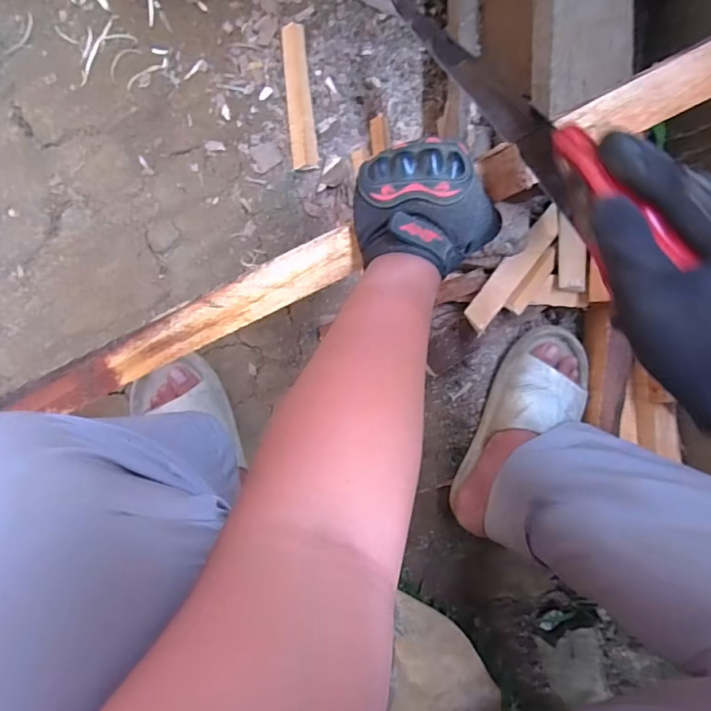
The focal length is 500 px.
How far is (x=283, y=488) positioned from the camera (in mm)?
232

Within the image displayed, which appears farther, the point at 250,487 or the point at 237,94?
the point at 237,94

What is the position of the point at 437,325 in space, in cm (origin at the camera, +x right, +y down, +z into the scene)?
(11.4, -4.1, 68.9)

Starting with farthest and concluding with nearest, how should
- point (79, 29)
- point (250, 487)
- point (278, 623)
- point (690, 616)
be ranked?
point (79, 29) > point (690, 616) > point (250, 487) > point (278, 623)

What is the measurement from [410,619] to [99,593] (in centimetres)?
47.6

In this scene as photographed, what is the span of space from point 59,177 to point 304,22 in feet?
1.23

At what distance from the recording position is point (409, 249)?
1.236ft

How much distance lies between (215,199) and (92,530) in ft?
1.79

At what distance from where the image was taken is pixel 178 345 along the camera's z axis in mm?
457

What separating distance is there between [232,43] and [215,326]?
42.5 cm

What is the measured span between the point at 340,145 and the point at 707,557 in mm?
602

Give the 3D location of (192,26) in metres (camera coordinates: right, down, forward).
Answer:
(-0.209, -0.422, 0.641)

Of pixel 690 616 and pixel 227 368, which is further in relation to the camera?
pixel 227 368

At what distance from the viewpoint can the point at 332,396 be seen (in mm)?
270

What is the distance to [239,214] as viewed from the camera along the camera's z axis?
65.9 cm

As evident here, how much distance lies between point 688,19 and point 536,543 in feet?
2.20

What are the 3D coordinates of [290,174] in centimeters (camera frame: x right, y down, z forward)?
(-8.6, -23.9, 65.9)

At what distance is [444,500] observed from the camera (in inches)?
27.91

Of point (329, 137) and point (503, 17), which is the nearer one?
point (503, 17)

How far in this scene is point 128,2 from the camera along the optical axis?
0.63 metres

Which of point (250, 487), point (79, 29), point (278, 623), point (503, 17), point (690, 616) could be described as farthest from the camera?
point (79, 29)

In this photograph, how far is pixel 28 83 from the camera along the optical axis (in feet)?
2.07

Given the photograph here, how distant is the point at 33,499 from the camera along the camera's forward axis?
7.00 inches
